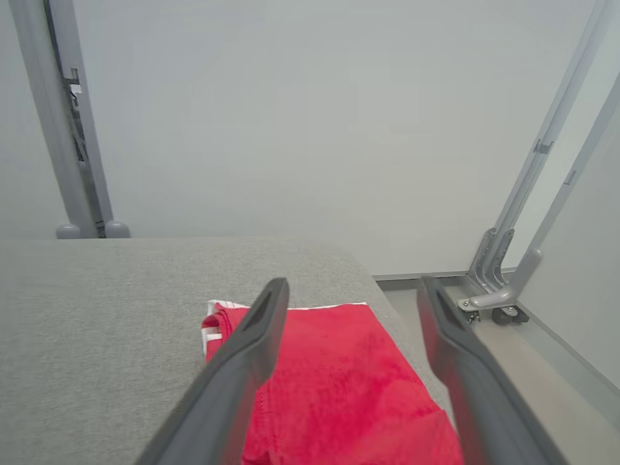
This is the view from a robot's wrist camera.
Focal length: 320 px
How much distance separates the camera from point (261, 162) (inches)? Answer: roughly 25.8 inches
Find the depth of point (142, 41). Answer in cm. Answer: roughly 53.3 centimeters
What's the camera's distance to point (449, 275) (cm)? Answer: roughly 92.4 centimeters
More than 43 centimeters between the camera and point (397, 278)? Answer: yes
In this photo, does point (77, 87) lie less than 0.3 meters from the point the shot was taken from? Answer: no
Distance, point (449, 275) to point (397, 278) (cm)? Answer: roughly 17.7 centimeters
